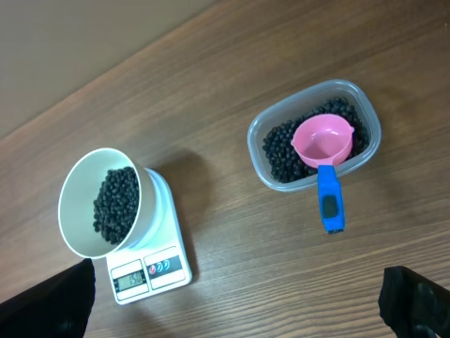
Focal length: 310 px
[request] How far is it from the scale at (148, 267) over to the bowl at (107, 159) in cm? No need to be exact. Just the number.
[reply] 19
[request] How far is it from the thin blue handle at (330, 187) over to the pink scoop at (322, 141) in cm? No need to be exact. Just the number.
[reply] 9
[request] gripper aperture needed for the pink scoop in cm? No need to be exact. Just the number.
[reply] 8
